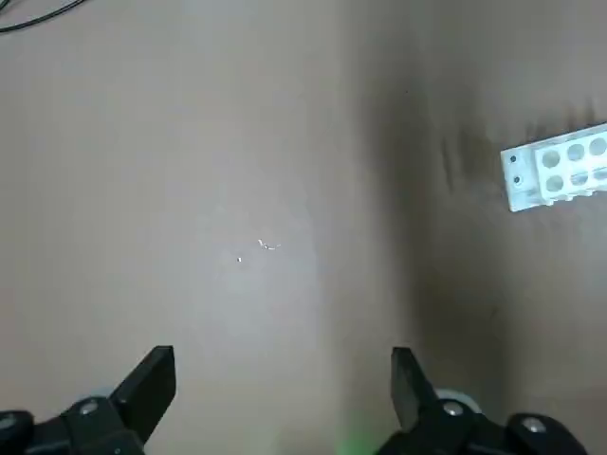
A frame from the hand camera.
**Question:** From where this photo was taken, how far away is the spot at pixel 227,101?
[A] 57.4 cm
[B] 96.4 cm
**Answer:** A

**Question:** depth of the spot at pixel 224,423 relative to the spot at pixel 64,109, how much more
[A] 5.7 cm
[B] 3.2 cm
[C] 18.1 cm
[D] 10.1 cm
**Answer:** D

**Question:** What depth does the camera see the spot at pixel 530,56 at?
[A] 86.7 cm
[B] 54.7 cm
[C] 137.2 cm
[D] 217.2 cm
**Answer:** B

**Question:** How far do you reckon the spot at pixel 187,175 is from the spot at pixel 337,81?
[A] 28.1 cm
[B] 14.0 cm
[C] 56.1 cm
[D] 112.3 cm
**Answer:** A

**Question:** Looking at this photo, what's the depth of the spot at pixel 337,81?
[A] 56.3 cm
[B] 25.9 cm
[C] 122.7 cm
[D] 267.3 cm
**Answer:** A

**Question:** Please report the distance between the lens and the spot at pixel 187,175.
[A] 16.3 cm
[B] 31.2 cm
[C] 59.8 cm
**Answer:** C

